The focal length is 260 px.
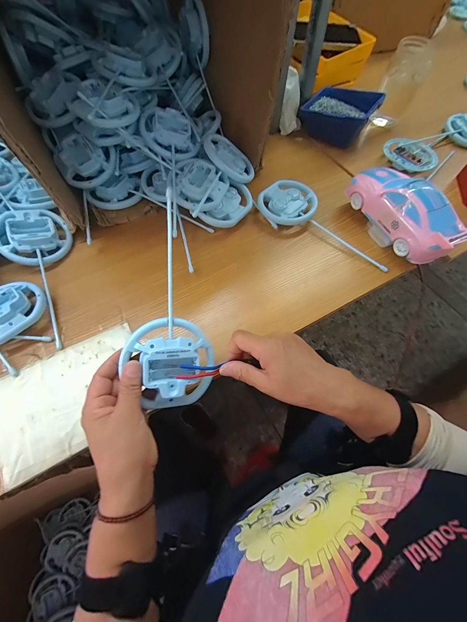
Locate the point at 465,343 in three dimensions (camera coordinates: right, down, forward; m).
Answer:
(0.977, 0.137, 1.109)

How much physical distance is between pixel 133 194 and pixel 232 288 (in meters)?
0.259

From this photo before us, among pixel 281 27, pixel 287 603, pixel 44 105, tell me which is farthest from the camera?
pixel 44 105

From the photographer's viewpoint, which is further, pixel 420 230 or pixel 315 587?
pixel 420 230

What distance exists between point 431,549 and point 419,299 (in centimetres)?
129.2

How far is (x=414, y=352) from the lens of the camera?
43.62 inches

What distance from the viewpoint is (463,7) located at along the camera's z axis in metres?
0.809

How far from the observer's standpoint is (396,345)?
1.130 m

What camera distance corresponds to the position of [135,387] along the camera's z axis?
0.270 metres

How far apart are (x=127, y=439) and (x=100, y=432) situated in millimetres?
28

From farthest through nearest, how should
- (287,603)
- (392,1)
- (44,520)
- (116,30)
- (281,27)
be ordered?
(44,520) → (392,1) → (116,30) → (281,27) → (287,603)

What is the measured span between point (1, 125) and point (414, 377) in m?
1.348

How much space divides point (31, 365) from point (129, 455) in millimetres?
226

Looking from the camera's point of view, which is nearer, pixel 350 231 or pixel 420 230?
pixel 420 230

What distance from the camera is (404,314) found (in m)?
1.175

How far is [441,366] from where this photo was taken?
1.064m

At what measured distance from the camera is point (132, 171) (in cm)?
48.9

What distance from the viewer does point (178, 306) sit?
1.303 feet

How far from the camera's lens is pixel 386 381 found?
1.079 metres

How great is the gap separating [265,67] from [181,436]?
2.261ft

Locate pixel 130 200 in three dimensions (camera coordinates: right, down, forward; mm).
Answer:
(-185, -199, 474)

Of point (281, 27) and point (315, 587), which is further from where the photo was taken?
point (281, 27)

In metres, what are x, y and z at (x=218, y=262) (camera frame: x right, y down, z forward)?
(-0.025, -0.080, 0.434)
